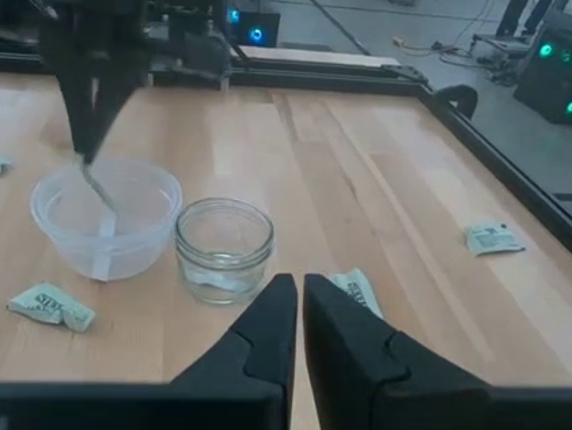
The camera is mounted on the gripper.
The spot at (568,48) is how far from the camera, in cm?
Roughly 311.6cm.
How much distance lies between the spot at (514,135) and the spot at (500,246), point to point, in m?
I'd say 2.796m.
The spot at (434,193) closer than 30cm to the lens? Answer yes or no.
No
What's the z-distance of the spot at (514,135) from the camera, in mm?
2884mm.
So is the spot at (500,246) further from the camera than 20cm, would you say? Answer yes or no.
Yes
